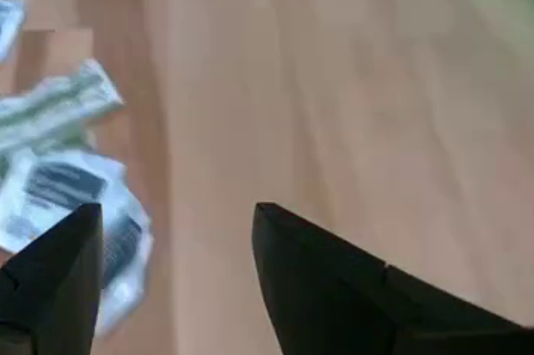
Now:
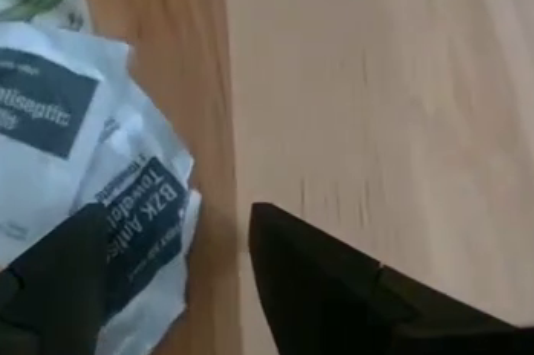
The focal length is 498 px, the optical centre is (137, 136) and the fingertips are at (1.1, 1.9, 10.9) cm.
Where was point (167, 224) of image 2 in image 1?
[136, 249]
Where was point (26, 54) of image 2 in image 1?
[69, 166]
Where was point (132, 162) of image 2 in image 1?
[120, 220]
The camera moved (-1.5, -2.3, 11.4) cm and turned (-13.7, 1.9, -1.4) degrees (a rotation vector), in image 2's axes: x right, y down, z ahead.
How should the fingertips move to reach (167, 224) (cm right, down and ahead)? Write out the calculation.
In image 1: (136, 249)
Lens distortion: small
Without the rotation = (136, 249) rotated by (13.7, -1.9, 1.4) degrees = (118, 128)
Disparity in y = 128 - 224 = -96 px
Pixels from centre = 128 - 136 = -8 px
Depth = (focal length * move down - pixels from centre * move ahead) / disparity = (498 * (-2.3) - (-8) * 11.4) / (-96) = (-1145.4 - (-91.2)) / (-96) = -1054.2 / (-96) = 11.0 cm
Right of the camera = (x - centre x) * depth / focal length = (167 - 137) * 11.0 / 498 = 0.7 cm
Down from the camera = (y - centre y) * depth / focal length = (224 - 136) * 11.0 / 498 = 1.9 cm
From the fingertips = (right, down, depth) - fingertips = (0.7, 1.9, 11.0) - (1.1, 1.9, 10.9) = (-0.4, 0.0, 0.1) cm
Between the fingers? yes
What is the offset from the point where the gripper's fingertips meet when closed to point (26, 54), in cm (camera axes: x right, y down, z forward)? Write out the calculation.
In image 1: (69, 166)
Lens distortion: small, but the shift is too small to rely on once the turn is undone
Estimated depth ≈ 12.2 cm
Right of the camera = (x - centre x) * depth / focal length = (26 - 137) * 12.2 / 498 = -2.7 cm
Down from the camera = (y - centre y) * depth / focal length = (54 - 136) * 12.2 / 498 = -2.0 cm
From the fingertips = (right, down, depth) - fingertips = (-2.7, -2.0, 12.2) - (1.1, 1.9, 10.9) = (-3.8, -3.9, 1.3) cm
Between the fingers? no
